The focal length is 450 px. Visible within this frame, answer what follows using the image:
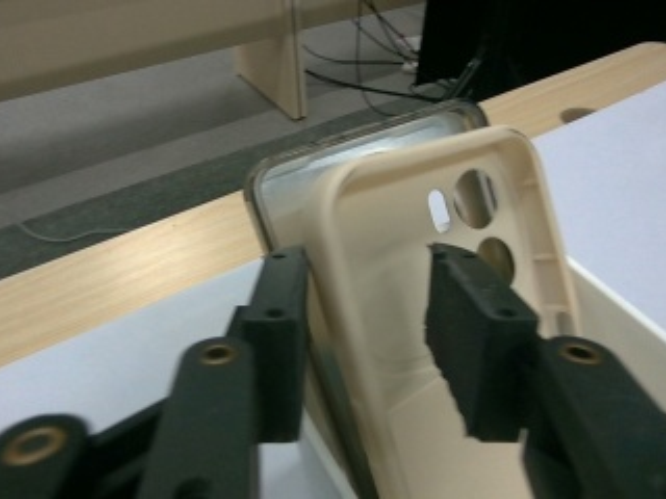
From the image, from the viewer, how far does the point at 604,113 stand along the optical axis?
401 millimetres

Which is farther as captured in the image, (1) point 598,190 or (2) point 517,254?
(1) point 598,190

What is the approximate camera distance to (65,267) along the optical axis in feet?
1.011

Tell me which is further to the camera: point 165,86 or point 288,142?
point 165,86

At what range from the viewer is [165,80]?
209.0 cm

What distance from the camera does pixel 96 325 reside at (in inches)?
10.69

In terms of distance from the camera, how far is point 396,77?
197.7 cm

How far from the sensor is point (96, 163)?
160.6cm

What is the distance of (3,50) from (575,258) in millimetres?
1450

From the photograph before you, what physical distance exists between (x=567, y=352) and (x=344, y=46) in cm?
238.8

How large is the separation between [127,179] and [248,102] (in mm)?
632

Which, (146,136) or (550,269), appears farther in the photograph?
(146,136)

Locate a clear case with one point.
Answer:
(309,177)

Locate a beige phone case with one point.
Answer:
(381,250)

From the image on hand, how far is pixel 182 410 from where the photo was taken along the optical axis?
5.7 cm

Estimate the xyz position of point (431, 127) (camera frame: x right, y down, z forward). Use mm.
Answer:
(30, -36, 135)

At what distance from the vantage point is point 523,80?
4.545 ft

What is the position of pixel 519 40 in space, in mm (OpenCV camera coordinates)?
(549, -617, 1325)

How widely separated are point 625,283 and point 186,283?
0.869 ft
